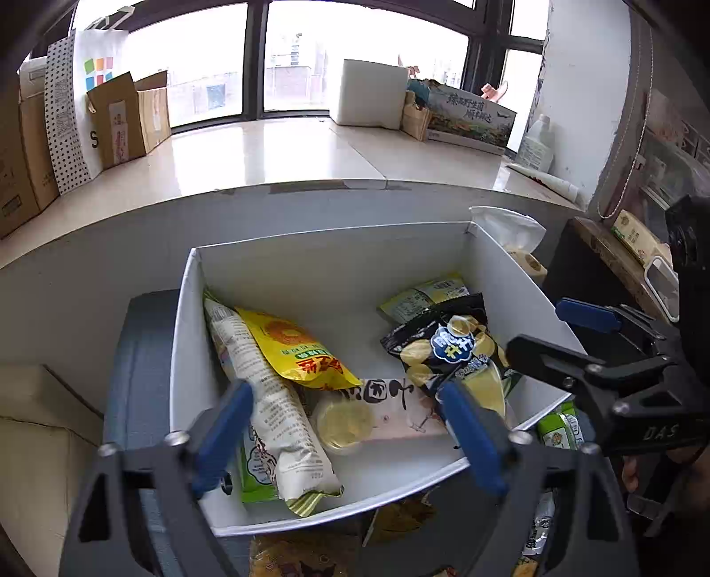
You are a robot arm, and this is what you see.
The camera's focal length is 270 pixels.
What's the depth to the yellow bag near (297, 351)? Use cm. Its depth is about 21.1 cm.
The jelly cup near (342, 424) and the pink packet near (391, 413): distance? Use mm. Somewhere around 43 mm.
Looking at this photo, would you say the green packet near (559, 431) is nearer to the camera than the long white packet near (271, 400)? no
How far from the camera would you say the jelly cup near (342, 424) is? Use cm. Depth: 21.0 cm.
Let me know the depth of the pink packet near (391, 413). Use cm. The camera is 22.1 cm from the pink packet near (391, 413).
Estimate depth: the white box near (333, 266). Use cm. 25.6 cm from the camera.
